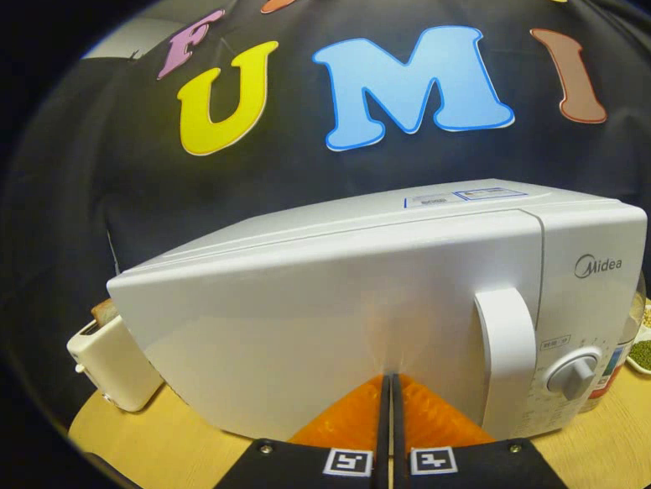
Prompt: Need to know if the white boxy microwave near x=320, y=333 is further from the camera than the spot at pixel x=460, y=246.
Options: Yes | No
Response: Yes

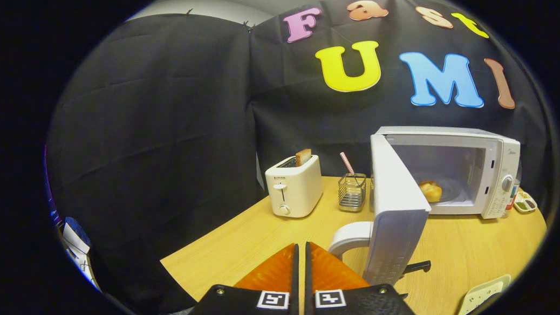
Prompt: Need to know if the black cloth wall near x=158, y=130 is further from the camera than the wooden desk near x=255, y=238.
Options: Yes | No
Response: Yes

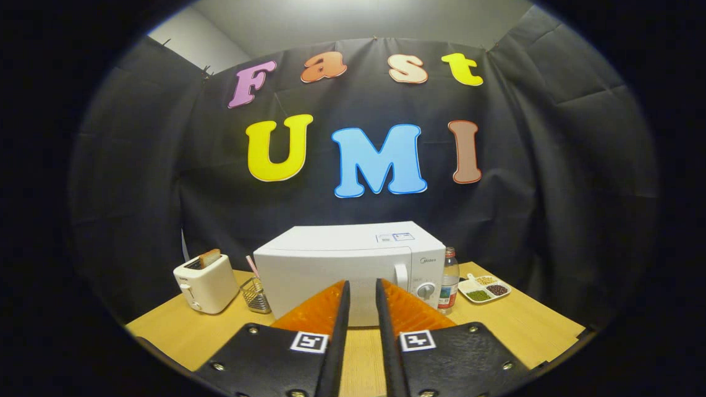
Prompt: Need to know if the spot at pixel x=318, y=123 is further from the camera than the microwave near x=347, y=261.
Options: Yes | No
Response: Yes

